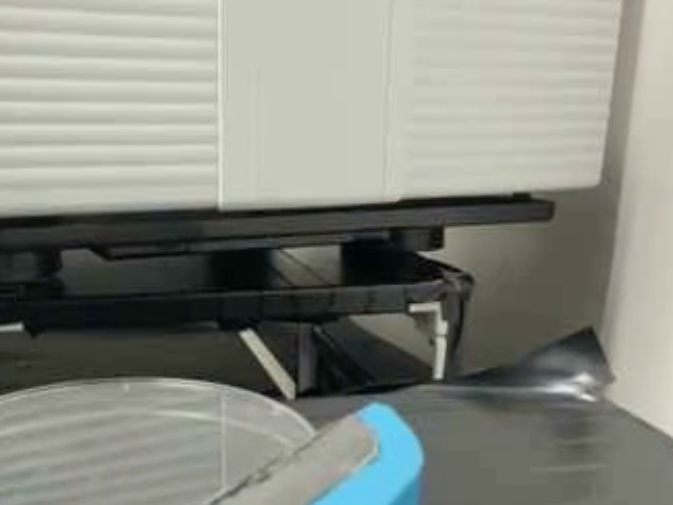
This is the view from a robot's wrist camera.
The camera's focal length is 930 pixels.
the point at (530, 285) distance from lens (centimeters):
53.2
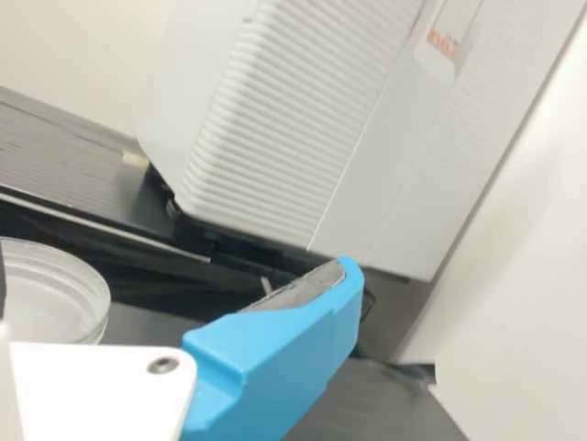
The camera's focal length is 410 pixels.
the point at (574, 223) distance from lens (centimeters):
38.3
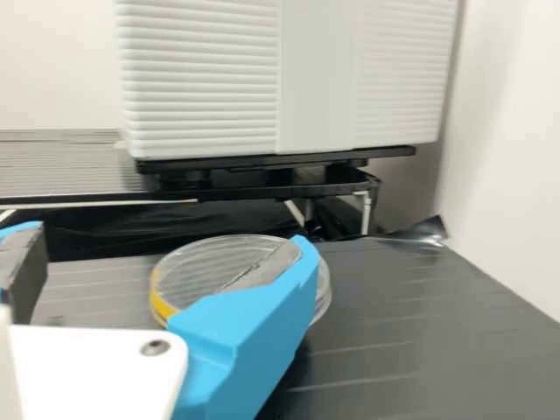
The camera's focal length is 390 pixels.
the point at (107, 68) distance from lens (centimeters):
85.6
